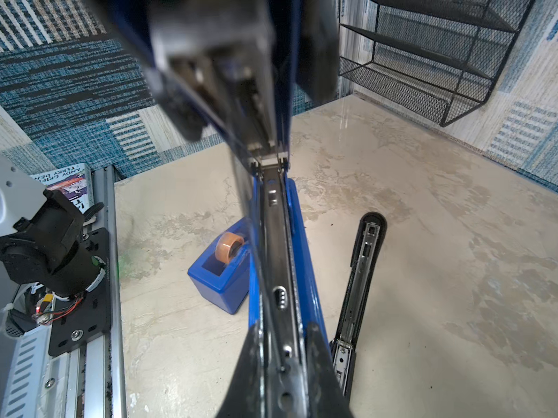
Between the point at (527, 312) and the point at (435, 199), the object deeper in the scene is the point at (435, 199).
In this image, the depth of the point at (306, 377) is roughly 65 mm.
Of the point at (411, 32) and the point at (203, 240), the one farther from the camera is the point at (411, 32).
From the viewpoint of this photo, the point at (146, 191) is 517 mm away.
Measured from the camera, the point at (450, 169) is 471 mm away.
